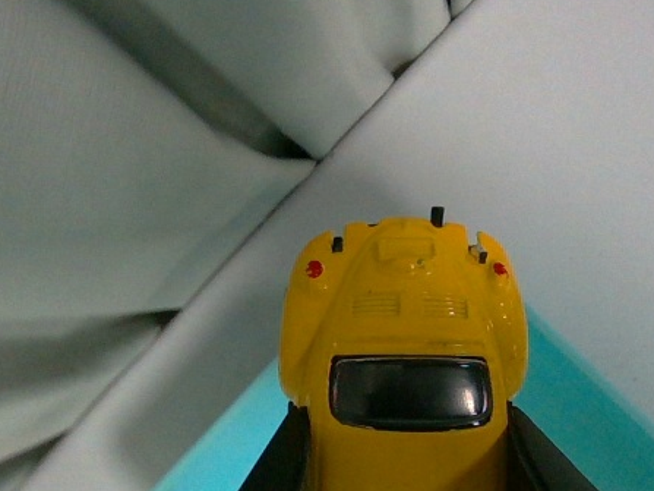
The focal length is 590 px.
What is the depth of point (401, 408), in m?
0.088
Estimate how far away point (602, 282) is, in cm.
30.8
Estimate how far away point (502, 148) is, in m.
0.323
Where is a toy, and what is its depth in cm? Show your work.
Pixel: (401, 416)
Opposite edges: (310, 422), (506, 422)
Size in the image = 506 - 310 = 196 px
Physical size ≈ 3.0 cm
Depth = focal length · physical size / size in the image = 590 · 3.0 / 196 = 9.0 cm
